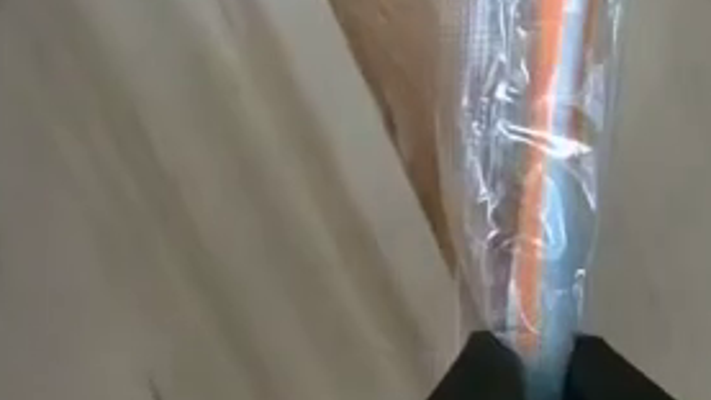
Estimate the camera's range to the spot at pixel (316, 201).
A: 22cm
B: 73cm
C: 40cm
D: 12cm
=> D
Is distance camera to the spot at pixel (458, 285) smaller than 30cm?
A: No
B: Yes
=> B
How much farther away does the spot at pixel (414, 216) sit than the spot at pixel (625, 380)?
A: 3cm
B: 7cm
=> A
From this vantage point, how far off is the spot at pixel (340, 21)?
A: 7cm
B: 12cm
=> B
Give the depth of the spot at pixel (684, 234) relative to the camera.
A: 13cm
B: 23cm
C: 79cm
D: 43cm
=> A
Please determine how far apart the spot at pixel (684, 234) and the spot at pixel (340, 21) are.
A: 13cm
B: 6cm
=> B
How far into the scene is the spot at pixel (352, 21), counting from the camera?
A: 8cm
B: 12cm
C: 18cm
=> B
